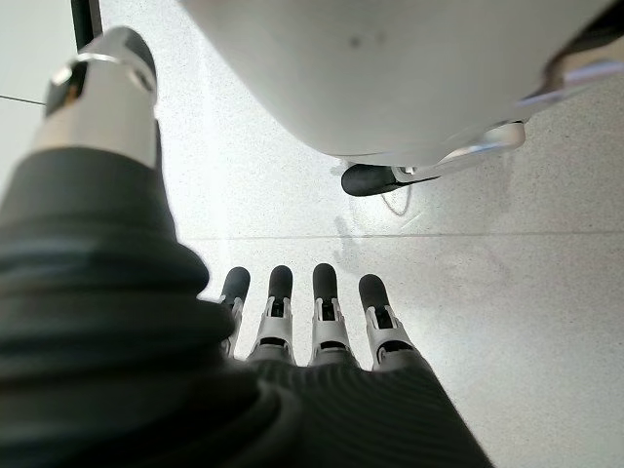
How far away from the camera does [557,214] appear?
17.98 inches

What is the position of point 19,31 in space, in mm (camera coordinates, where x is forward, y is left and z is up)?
(519, 446, 304)

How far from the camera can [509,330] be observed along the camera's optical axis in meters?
0.487

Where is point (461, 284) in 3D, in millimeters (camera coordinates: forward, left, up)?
(496, -270, -108)

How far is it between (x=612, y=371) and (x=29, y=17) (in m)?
1.076

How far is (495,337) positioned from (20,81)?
86.5 centimetres

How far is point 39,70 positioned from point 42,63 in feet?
0.051

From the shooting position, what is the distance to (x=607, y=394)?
465mm

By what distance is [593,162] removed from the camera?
440 mm

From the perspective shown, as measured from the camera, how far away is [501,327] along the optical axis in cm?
48.9

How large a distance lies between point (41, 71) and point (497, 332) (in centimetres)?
86.6

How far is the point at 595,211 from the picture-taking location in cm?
44.5

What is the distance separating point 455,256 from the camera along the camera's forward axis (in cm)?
49.4

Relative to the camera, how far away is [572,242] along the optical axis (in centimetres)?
45.6

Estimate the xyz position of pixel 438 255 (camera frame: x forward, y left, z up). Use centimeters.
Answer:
(49.9, -23.7, -6.4)

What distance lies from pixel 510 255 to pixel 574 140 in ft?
0.595

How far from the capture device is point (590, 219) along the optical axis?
44.8cm

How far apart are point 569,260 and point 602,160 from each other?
5.76 inches
